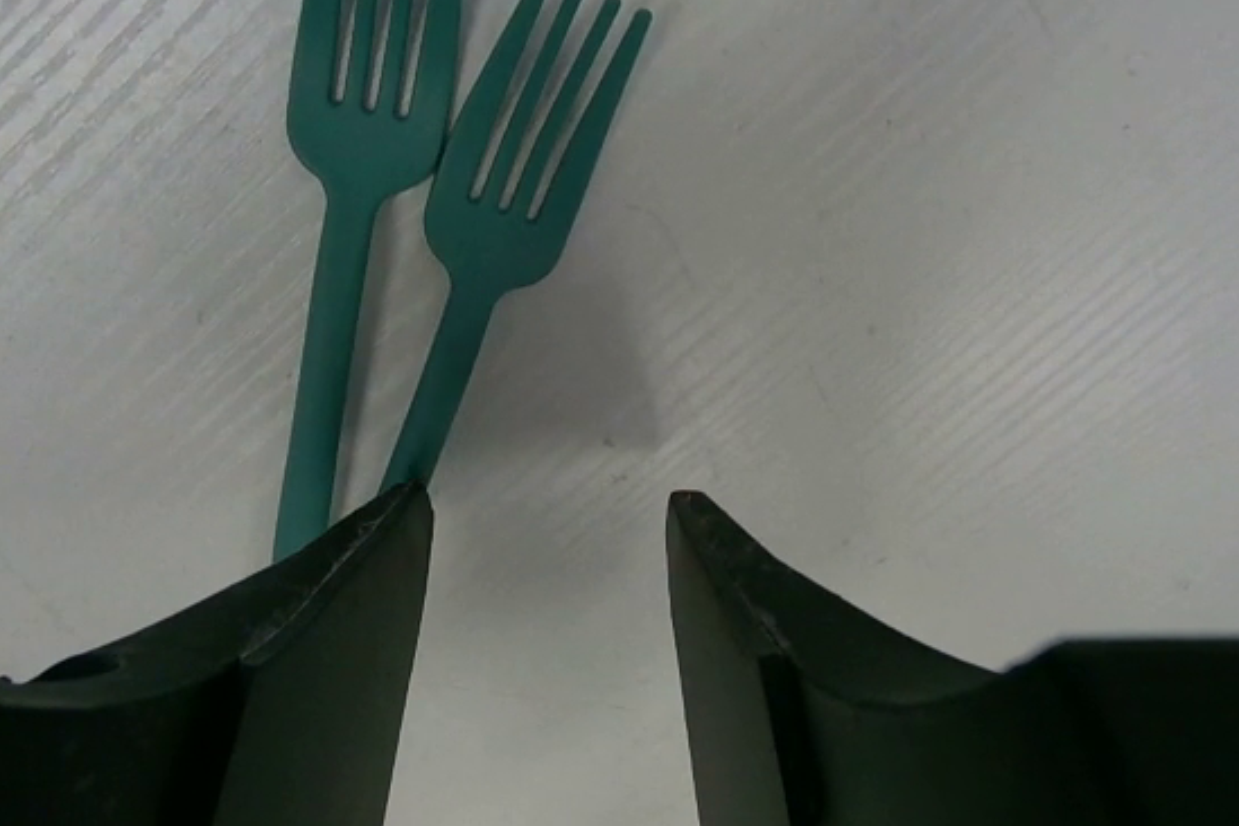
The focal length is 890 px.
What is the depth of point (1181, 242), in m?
0.157
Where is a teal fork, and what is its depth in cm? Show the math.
Pixel: (495, 235)
Edge pixels: (425, 212), (556, 262)
Size in the image = √((556 − 425)² + (262 − 212)²) = 140 px
True size ≈ 2.2 cm
Depth = focal length × true size / size in the image = 890 × 2.2 / 140 = 14.0 cm
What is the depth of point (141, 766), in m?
0.055
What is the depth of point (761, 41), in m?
0.133
